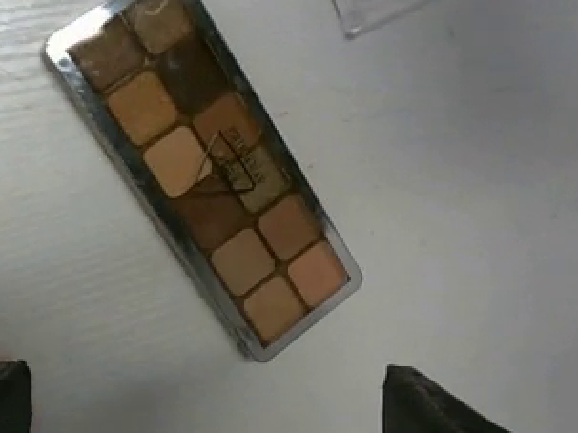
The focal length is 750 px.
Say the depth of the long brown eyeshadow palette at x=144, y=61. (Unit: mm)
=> 242 millimetres.
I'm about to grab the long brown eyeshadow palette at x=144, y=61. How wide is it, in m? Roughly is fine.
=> 0.05 metres.
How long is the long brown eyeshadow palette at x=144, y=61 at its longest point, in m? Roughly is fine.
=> 0.13 metres.
